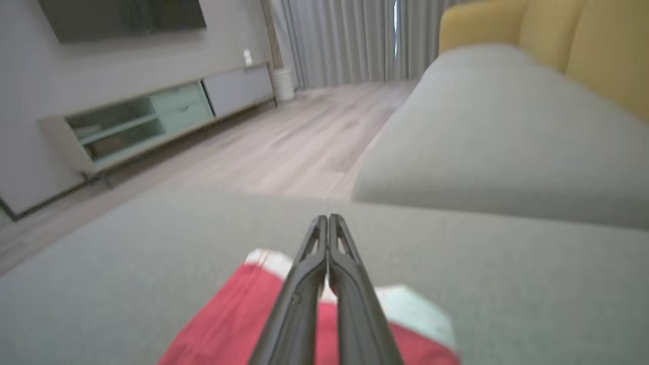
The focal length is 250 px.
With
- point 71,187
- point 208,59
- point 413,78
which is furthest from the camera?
point 413,78

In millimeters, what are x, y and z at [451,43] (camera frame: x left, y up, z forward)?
(-1103, 1402, 2142)

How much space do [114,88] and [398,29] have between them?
9.667ft

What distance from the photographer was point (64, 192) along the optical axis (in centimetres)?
161.1

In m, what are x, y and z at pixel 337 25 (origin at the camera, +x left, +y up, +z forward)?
(-0.159, 2.291, 3.173)

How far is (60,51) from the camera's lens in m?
1.471

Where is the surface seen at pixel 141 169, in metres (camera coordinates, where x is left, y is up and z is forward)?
(1.375, 0.256, 1.843)

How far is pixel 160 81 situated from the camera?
2.038 m

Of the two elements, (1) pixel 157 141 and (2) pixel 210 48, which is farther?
(2) pixel 210 48

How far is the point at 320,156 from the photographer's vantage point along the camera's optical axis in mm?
1460

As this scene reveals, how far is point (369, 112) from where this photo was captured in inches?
82.32

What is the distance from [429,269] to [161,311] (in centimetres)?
24.2

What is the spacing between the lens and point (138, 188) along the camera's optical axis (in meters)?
1.531

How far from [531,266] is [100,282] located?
1.425 ft

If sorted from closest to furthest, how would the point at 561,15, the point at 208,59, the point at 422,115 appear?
the point at 422,115 → the point at 561,15 → the point at 208,59

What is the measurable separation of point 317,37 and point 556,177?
3.739 meters

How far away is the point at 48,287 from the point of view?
28.7 centimetres

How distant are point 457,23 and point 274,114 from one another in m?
1.850

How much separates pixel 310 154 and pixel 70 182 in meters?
1.655

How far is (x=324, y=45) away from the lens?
335.5 cm

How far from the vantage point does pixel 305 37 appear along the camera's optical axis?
11.122 ft

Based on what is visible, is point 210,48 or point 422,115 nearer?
point 422,115

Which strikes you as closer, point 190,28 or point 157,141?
point 157,141
